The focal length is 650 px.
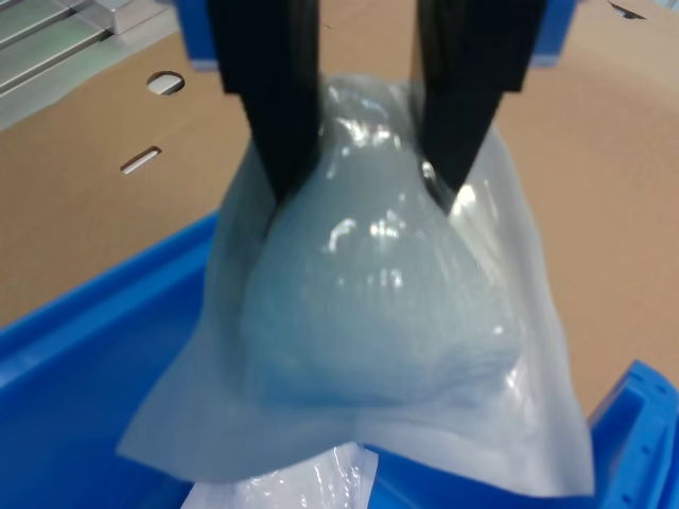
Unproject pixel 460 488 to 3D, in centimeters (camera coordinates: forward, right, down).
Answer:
(27.2, 4.9, 9.7)

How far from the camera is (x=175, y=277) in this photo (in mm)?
180

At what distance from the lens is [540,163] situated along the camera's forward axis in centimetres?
42.9

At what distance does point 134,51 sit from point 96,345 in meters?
0.348

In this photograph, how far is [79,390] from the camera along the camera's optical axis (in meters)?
0.181

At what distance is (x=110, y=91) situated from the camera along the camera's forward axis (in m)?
0.437

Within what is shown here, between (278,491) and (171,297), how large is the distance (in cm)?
13.4

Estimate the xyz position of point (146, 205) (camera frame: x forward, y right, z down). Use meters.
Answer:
(0.381, -0.113, -0.028)

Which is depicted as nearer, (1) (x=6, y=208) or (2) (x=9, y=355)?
(2) (x=9, y=355)

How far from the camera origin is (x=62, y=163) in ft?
1.295

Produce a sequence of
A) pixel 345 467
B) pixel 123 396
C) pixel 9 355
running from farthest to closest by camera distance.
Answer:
pixel 345 467, pixel 123 396, pixel 9 355

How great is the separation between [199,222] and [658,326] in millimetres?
274

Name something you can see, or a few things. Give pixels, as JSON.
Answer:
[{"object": "medical equipment", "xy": [371, 308]}]

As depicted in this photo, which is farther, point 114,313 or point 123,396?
point 123,396

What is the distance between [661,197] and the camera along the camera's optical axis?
0.419m

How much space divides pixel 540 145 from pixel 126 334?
33.7 centimetres

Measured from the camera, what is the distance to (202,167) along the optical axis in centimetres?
40.3

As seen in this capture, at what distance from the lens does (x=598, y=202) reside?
16.23 inches
